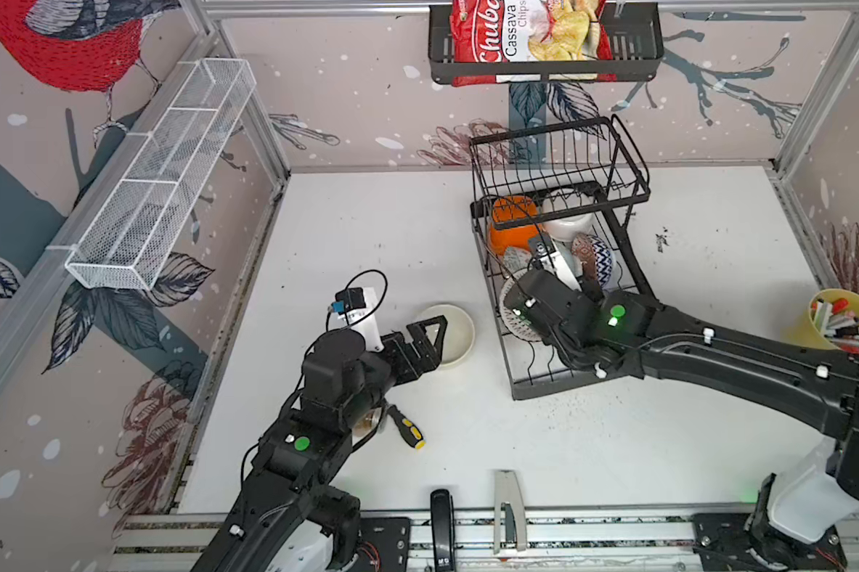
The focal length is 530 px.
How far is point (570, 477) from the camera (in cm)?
80.8
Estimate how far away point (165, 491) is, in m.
0.847
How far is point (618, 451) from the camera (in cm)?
83.7
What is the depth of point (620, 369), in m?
0.542
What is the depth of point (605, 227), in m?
1.095
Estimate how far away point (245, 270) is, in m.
1.119
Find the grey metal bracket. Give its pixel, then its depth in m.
(506, 486), 0.778 m
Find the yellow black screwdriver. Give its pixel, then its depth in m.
(409, 431), 0.835 m
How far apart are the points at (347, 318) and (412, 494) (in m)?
0.323
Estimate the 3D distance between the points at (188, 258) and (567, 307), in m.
0.727
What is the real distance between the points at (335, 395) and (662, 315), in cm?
36.4
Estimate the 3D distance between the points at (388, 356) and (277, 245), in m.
0.538
